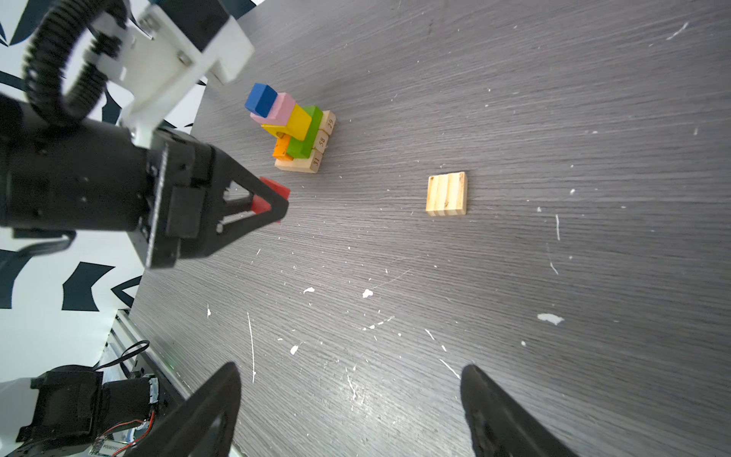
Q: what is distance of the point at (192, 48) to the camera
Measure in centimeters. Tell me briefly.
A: Measured from the camera, the point at (192, 48) is 13.8 centimetres away.
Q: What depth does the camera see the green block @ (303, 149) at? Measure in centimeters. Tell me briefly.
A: Seen from the camera, the green block @ (303, 149) lies at a depth of 30.7 centimetres.
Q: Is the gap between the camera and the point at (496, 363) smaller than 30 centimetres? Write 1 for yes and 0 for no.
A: 1
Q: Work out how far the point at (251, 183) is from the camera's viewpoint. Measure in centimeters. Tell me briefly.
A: The depth of the point at (251, 183) is 17.1 centimetres.
